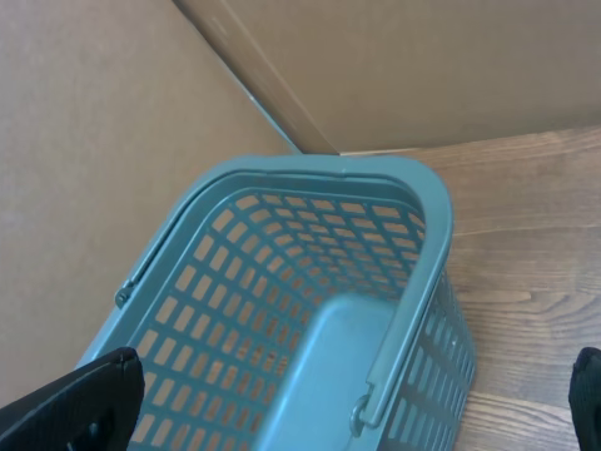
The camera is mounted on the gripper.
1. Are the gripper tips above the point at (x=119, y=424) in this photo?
yes
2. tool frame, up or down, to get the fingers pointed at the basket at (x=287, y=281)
down
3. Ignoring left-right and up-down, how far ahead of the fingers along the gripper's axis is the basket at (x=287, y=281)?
roughly 365 mm
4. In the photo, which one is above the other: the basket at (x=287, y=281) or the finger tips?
the basket at (x=287, y=281)
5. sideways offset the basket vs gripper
77 mm to the left
